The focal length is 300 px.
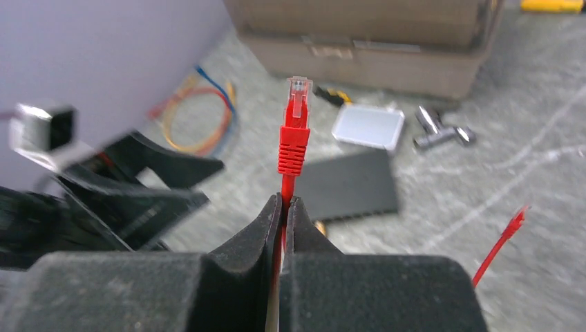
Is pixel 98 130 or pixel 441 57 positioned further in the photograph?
pixel 98 130

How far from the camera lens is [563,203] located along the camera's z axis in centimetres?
37.4

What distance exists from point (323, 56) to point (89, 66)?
476mm

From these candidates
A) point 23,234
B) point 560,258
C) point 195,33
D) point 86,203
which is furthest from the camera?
point 195,33

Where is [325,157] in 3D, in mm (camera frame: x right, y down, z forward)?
(47, -13, 515)

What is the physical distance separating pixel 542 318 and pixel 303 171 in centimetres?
34.7

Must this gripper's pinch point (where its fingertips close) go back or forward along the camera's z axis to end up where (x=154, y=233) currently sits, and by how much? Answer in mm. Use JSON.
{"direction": "forward", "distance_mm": 120}

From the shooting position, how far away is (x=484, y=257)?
14.79 inches

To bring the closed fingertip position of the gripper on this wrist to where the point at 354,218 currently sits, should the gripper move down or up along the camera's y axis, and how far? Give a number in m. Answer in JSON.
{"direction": "down", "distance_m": 0.063}

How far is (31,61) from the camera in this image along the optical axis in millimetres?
533

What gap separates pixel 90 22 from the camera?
57.4cm

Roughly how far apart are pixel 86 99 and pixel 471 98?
28.97 inches

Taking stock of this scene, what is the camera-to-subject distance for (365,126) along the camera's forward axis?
491mm

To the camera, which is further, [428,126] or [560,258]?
[428,126]

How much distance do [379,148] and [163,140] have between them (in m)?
0.478

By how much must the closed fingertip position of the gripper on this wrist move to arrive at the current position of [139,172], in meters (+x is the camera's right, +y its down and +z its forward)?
(-0.175, -0.010, 0.192)

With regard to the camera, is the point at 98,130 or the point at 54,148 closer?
the point at 54,148

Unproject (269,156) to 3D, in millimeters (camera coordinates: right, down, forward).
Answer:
(-53, -15, 556)

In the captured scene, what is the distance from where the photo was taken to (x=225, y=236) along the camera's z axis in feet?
1.680

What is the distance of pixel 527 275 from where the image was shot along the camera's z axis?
353 mm

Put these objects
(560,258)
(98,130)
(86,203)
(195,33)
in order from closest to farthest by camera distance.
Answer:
(86,203) → (560,258) → (98,130) → (195,33)

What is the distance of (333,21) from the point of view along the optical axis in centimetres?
44.5

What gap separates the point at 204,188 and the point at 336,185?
265 millimetres

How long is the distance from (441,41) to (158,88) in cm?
62.8

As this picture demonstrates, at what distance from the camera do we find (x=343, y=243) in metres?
0.442

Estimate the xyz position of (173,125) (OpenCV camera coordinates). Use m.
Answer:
(-0.287, -0.090, 0.685)

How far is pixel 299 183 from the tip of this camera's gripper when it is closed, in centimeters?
33.2
